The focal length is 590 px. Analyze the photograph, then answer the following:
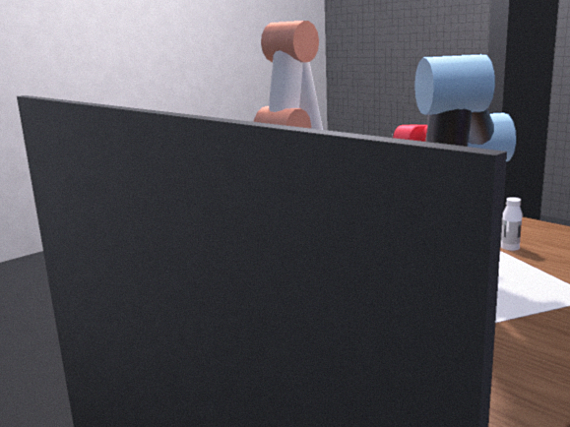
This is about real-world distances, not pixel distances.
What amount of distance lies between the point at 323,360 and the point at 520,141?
227.7 cm

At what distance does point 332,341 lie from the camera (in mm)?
721

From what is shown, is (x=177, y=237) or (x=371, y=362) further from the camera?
(x=177, y=237)

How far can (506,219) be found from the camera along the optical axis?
1.418 metres

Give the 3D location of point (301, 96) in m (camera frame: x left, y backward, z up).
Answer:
(-0.031, -1.095, 0.216)

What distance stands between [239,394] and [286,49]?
585 millimetres

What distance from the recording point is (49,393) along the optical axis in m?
1.993

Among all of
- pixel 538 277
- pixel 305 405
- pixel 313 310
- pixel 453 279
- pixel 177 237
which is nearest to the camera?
pixel 453 279

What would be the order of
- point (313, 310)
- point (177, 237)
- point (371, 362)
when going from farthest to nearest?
point (177, 237) > point (313, 310) > point (371, 362)

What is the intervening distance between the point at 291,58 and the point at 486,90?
35.1 centimetres

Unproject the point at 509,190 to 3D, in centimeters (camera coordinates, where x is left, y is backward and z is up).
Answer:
(-103.2, -272.6, 10.6)

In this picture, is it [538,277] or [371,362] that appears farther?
[538,277]

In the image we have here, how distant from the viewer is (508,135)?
1199 millimetres

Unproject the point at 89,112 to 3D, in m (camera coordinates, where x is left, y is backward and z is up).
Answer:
(0.355, -1.069, 0.183)

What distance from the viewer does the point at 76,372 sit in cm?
145.7

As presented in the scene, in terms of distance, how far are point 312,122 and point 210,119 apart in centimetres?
35.4

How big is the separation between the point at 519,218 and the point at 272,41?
29.54 inches

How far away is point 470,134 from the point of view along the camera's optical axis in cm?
116.3

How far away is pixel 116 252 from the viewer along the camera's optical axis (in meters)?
1.121

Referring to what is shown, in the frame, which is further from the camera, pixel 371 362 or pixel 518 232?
pixel 518 232

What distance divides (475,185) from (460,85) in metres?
0.571

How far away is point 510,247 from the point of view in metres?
1.429

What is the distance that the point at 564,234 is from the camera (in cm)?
151.9
